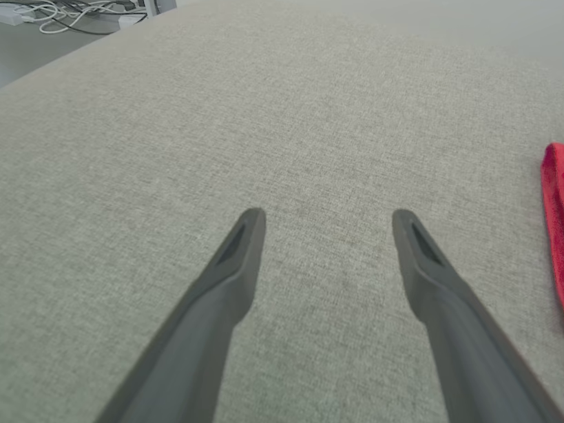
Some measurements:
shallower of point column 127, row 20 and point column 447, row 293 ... Point column 447, row 293
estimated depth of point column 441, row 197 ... 170 millimetres
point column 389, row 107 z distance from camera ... 225 millimetres
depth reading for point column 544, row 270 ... 139 millimetres
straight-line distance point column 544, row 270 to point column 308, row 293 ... 110 millimetres
